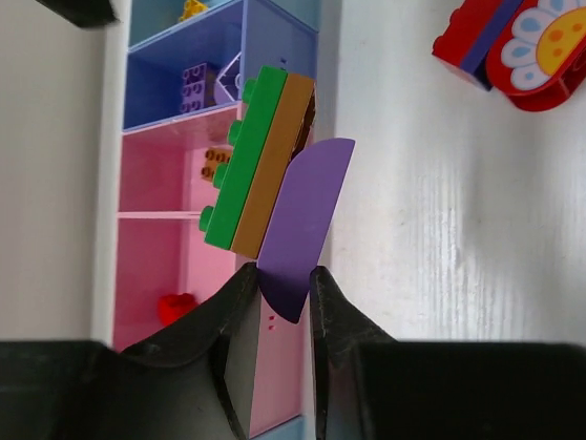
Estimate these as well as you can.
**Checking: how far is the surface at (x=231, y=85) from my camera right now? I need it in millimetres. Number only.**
310

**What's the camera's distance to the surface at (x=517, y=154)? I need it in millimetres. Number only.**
228

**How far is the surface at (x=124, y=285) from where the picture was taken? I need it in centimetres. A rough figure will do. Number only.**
38

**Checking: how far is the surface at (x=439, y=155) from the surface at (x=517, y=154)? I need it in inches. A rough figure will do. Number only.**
2

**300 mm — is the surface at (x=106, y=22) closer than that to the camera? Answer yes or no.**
yes

